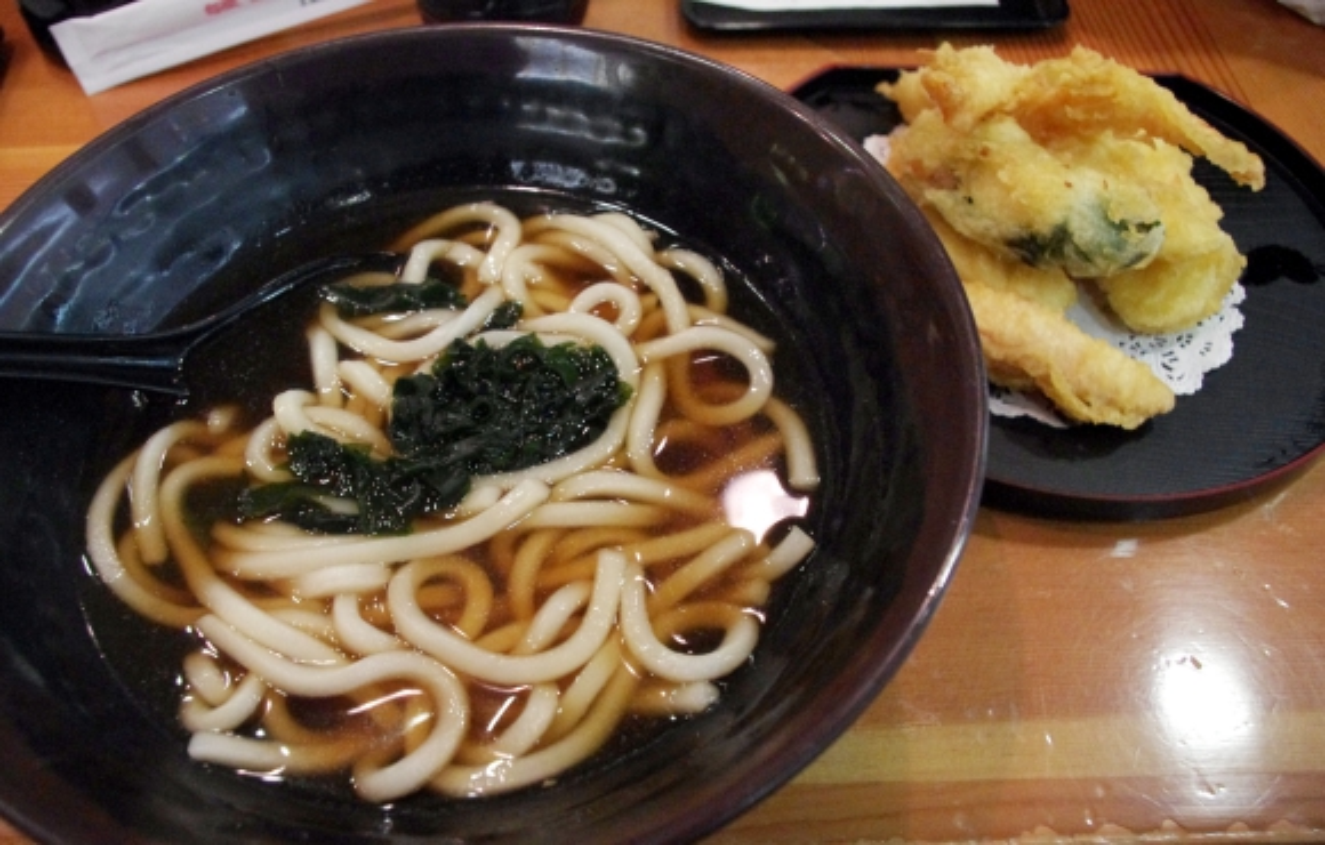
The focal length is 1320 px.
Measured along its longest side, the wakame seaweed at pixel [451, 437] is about 4 in.
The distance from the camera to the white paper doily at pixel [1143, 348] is 13 in.
